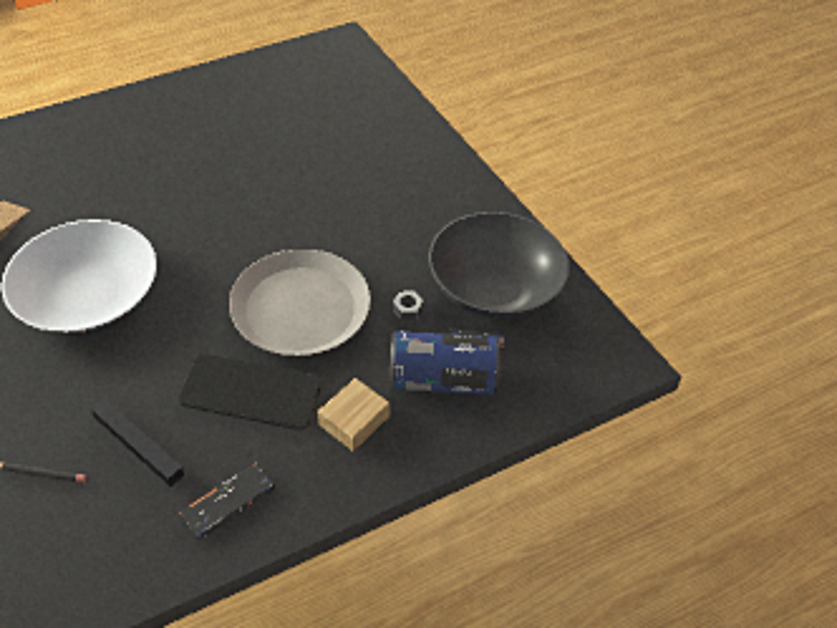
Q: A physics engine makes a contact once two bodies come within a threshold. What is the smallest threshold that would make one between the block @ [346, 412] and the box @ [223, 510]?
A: 3.4 inches
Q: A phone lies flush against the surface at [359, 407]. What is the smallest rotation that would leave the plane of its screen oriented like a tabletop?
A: 1°
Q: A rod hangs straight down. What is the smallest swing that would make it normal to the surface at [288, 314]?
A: 0°
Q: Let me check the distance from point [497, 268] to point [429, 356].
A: 8.8 inches
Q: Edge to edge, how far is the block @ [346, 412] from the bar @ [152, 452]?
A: 6.2 inches
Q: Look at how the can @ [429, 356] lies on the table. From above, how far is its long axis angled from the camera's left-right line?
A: 1°
